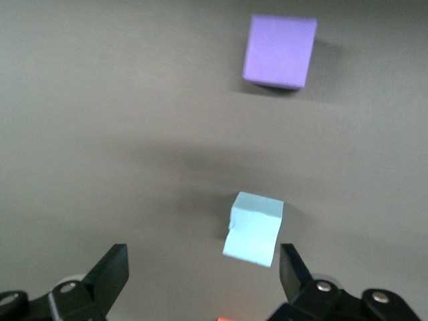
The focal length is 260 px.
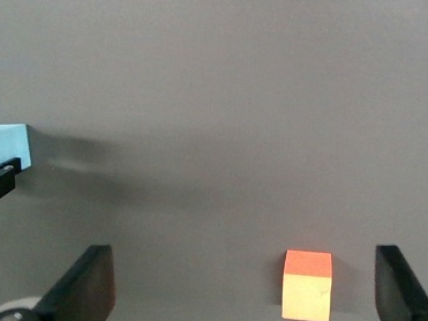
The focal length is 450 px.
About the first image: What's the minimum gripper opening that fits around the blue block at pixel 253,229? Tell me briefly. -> Best guess: 0.056 m.
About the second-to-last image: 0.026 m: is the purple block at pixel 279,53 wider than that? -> yes
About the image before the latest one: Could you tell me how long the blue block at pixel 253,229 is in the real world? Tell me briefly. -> It's about 0.082 m long.
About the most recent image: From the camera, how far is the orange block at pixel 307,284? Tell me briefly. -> Around 0.556 m.
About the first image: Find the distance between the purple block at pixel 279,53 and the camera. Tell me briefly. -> Estimated at 0.253 m.
